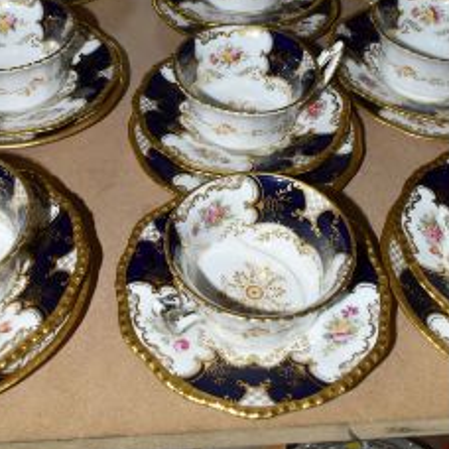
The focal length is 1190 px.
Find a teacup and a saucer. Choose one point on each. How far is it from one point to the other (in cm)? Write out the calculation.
Teacup: pixel (256, 256), depth ~ 65.1 cm
Saucer: pixel (245, 365), depth ~ 60.1 cm
Difference across the image ~ 4.8 cm
Depth difference = 65.1 - 60.1 = 5.0 cm
Distance = sqrt(difference across the image**2 + depth difference**2) = sqrt(4.8**2 + 5.0**2) = 6.9 cm
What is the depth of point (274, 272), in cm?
64.8
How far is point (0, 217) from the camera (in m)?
0.656
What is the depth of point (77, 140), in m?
0.738
